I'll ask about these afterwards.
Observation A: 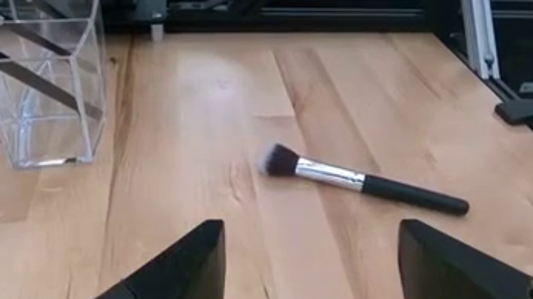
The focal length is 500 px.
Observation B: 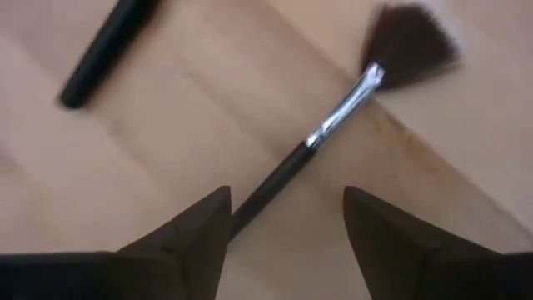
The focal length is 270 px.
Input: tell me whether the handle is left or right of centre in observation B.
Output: left
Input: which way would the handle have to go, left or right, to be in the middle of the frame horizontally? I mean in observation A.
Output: left
